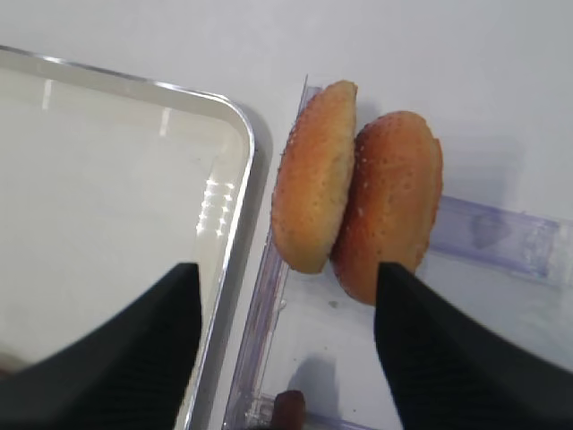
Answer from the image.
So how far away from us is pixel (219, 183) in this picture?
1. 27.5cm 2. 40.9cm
1
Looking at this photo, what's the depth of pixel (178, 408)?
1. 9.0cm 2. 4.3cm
1
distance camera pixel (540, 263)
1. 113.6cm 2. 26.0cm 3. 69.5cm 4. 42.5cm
2
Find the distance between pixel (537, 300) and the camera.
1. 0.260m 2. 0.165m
1
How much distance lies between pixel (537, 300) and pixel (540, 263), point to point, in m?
0.022m
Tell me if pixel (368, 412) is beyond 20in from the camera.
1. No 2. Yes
1
